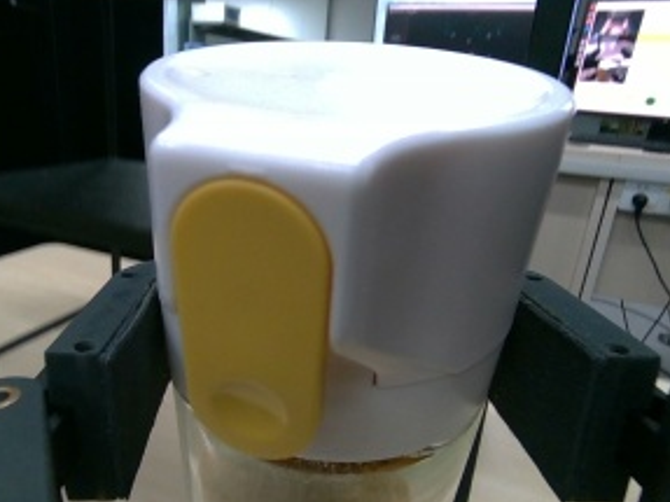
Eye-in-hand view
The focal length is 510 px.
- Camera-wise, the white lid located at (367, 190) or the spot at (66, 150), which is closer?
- It's the white lid located at (367, 190).
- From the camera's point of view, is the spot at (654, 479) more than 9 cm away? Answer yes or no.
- no
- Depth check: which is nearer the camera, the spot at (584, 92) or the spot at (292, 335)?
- the spot at (292, 335)
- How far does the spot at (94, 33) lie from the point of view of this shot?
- Roughly 137.3 cm.
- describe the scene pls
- A container with a white lid and a clear body is held between two dark gripper fingers, close to the camera. Behind it are a light tabletop and what looks like an office or lab, with lit screens at the upper right. A power cable is plugged in on the right side.
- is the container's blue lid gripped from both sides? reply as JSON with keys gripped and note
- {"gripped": true, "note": "the lid is white, not blue"}
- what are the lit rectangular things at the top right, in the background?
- computer monitors
